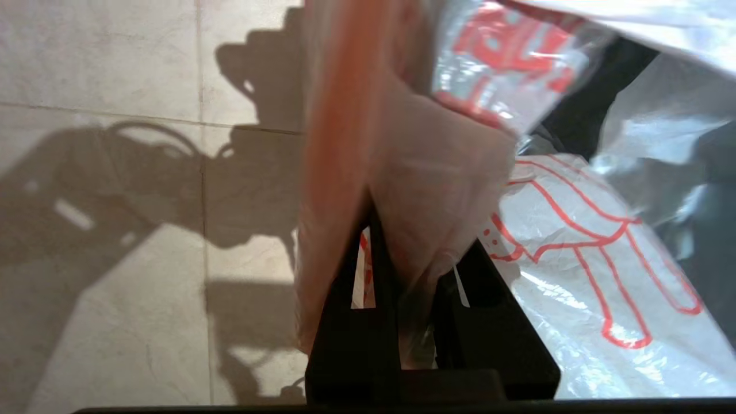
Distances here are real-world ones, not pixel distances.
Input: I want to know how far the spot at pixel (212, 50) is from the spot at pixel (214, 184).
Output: Approximately 124 millimetres
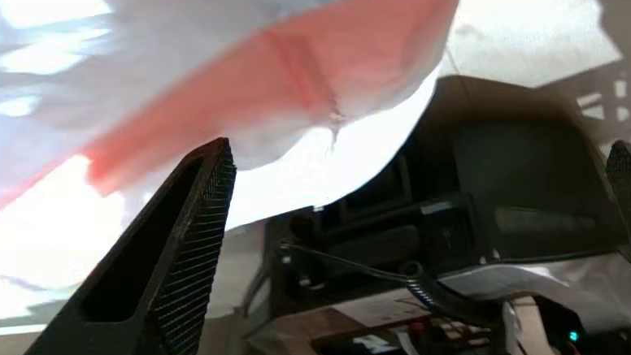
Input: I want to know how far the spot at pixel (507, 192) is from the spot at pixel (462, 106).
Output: Approximately 180 millimetres
